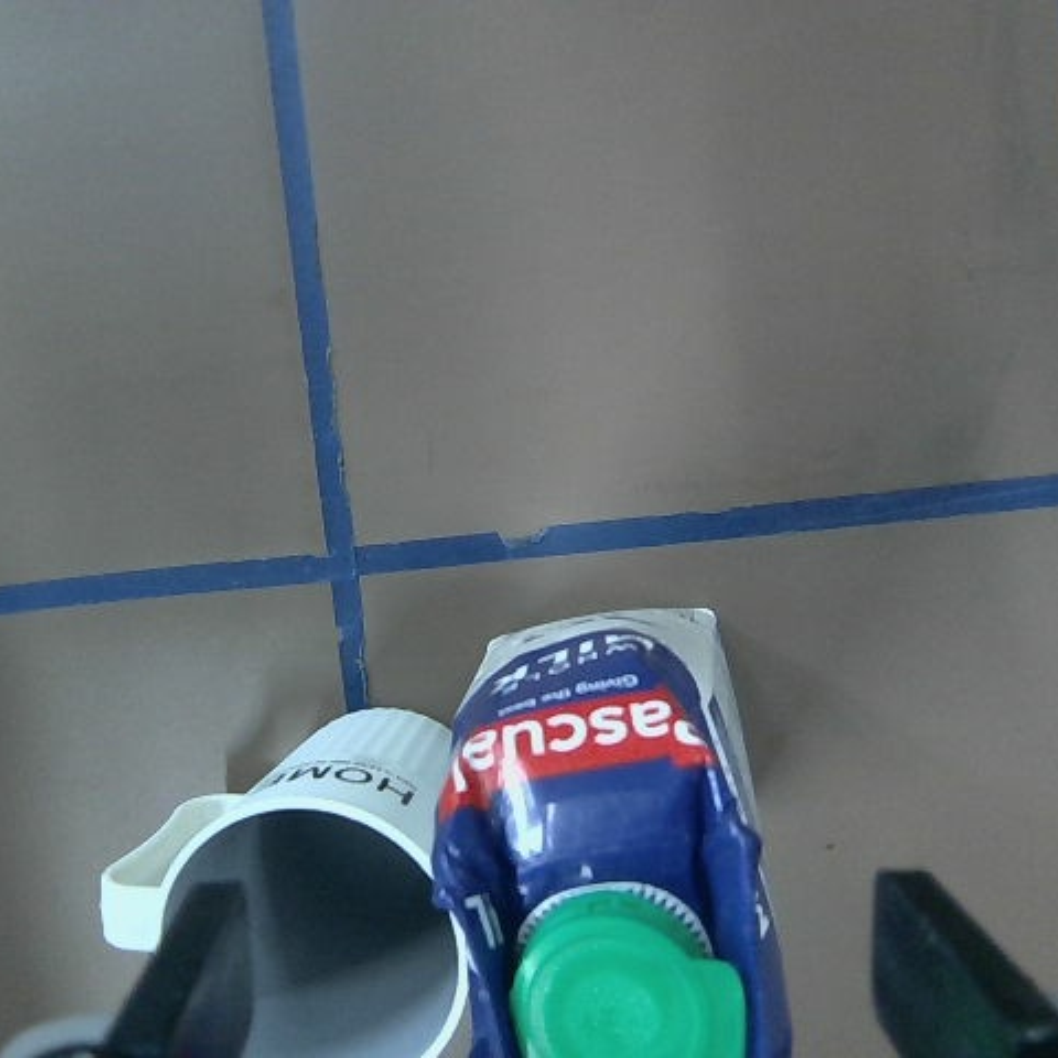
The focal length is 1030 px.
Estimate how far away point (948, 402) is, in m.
0.318
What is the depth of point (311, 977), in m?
0.316
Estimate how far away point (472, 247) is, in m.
0.333
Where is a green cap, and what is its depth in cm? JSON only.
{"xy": [613, 981], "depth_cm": 15.1}
